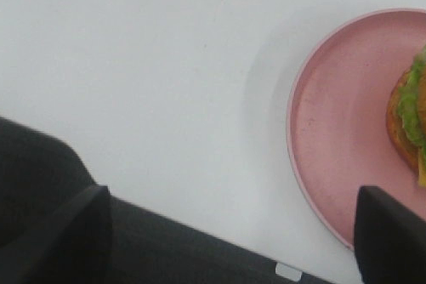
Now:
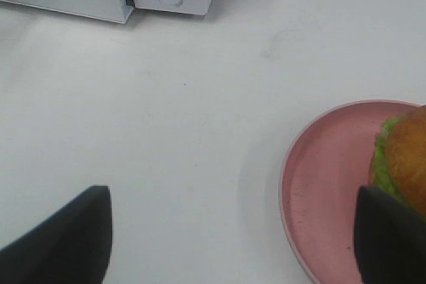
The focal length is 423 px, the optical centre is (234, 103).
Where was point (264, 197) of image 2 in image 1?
[272, 95]
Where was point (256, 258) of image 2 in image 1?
[250, 155]
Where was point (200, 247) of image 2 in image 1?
[195, 133]
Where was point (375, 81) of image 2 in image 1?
out of view
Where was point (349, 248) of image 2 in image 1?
[349, 165]
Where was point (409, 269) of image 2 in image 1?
on the gripper
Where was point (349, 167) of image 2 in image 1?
[372, 80]
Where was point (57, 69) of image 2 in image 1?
out of view
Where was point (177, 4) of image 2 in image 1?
out of view
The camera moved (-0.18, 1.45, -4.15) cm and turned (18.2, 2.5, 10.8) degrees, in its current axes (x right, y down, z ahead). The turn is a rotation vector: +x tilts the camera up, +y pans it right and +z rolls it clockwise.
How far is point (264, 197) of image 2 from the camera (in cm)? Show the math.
In image 1: (272, 95)
Lens distortion: small
Corrected for the turn = (272, 95) rotated by (-18.2, -2.5, -10.8) degrees = (265, 227)
Shift in y = 227 - 197 = 30 px
Pixels from centre = 227 - 103 = 124 px
Depth = (focal length · move down - pixels from centre · move ahead) / shift = (423 · 1.45 - 124 · (-4.15)) / 30 = (613.35 - (-514.6)) / 30 = 1127.95 / 30 = 37.6 cm
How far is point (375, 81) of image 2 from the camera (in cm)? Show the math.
In image 1: out of view, so can't triangulate
Estimated depth ≈ 46.4 cm
